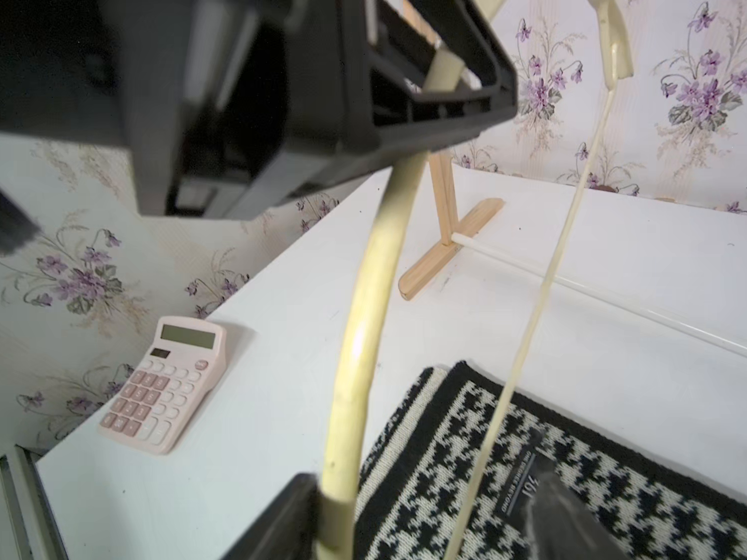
Tell me whether the pink calculator is left or right of the end effector.
=> left
Quick one: fingertip distance to the black-and-white houndstooth scarf, in millimeters? A rough figure will do.
=> 249 millimeters
Compute the depth of the pink calculator in camera coordinates. Use millimeters. A rough figure will do.
=> 415 millimeters
